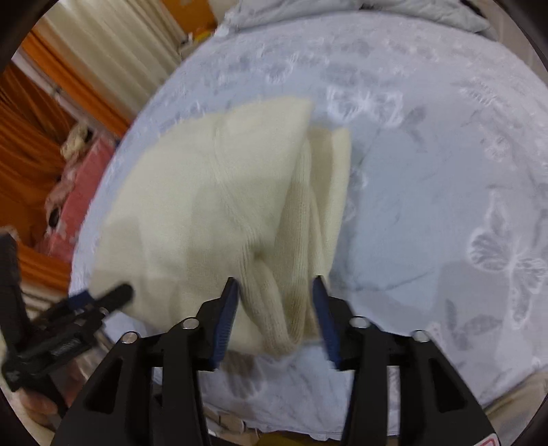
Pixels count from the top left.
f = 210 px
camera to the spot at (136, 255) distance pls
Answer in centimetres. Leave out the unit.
15.5

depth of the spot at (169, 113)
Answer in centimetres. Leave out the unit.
43.1

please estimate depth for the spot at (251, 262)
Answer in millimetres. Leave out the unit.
133

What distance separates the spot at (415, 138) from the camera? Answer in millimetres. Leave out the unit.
189

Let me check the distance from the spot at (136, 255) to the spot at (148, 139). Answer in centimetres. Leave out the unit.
39.9

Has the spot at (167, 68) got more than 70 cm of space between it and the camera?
yes

